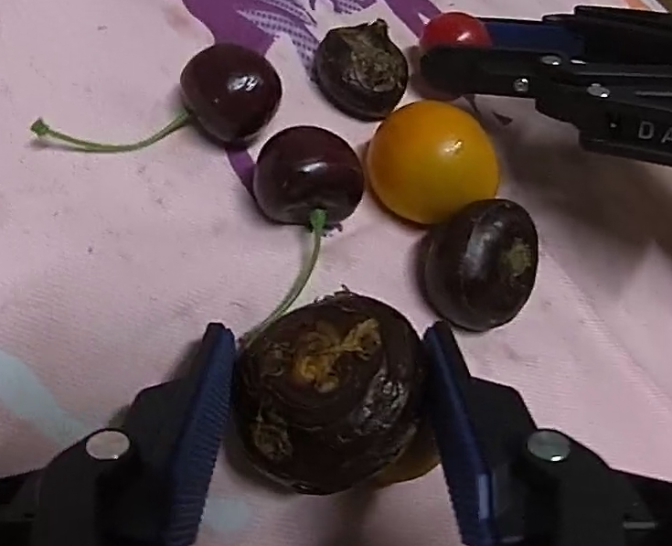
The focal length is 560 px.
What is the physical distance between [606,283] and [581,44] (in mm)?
99

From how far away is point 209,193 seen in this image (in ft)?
0.492

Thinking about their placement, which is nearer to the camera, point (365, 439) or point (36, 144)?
point (365, 439)

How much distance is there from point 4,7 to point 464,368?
6.67 inches

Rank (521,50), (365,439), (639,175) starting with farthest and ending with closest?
(639,175) > (521,50) > (365,439)

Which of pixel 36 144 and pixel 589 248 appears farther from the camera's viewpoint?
pixel 589 248

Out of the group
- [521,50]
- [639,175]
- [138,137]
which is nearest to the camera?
[138,137]

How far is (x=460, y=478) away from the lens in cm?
8.7

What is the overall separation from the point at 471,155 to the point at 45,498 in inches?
5.43

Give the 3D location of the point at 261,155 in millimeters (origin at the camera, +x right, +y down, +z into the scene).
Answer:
(-19, -30, 142)

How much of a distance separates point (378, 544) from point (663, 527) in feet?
0.244

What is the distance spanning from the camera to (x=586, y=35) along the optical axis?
8.13 inches

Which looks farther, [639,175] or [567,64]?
[639,175]

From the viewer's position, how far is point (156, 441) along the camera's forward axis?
0.280 ft

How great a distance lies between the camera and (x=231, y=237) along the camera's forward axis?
0.147 metres

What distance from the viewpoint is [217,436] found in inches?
3.96

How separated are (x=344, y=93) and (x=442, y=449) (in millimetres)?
121

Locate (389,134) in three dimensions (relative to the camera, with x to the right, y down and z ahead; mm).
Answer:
(16, -40, 160)

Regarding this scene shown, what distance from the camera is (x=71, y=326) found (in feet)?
0.388

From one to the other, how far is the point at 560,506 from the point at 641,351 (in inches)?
6.11

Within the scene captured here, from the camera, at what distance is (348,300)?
4.63 inches

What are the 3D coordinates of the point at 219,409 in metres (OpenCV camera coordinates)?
(-0.022, 0.027, 0.105)

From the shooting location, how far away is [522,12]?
0.285 m
